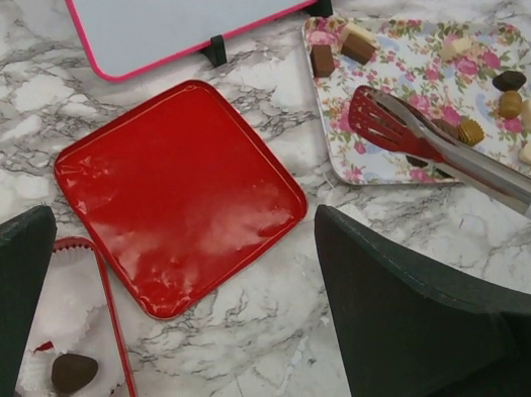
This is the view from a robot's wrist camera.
Which of the image's two halves, left or right, should you print if you want the part of the floral tray @ [445, 88] out of the print?
[A] right
[B] left
[B] left
An instruction says 'move ___ from the chocolate @ [511, 79] to reach the red lid @ [183, 195]' in the camera's view. Which word would make it wrong, right or left?
[A] left
[B] right
[B] right
If the chocolate @ [511, 79] tows the red lid @ [183, 195] behind it, which way is the pair heading in the image, left or right?
[A] right
[B] left
[A] right
Which way should the floral tray @ [445, 88] slide to reach the farther side edge of the photo, right or left?
[A] right
[B] left
[B] left
